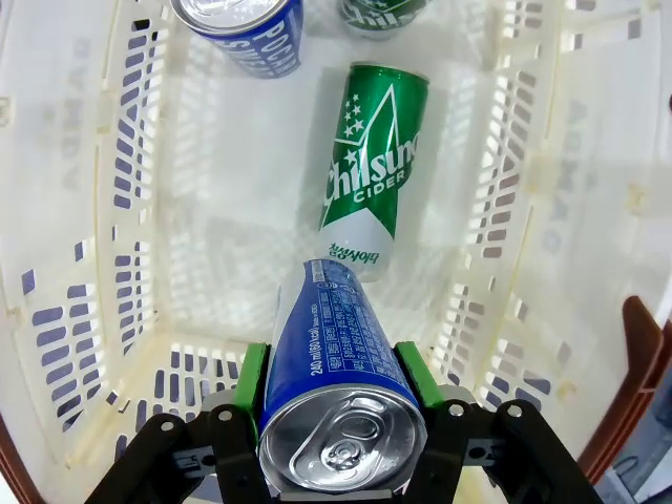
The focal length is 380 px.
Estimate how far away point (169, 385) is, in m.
0.241
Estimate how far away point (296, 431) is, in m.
0.100
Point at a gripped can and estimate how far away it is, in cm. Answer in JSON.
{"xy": [343, 429], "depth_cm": 10.2}
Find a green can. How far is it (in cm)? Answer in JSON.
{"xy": [383, 104], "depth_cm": 20.4}
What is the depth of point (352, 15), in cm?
19.3
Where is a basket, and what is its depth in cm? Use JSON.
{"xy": [162, 198], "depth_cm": 26.7}
